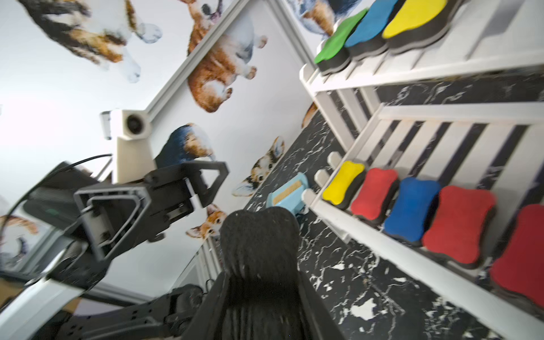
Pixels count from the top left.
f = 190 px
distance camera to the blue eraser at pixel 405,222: 207 mm
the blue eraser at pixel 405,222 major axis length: 70 mm
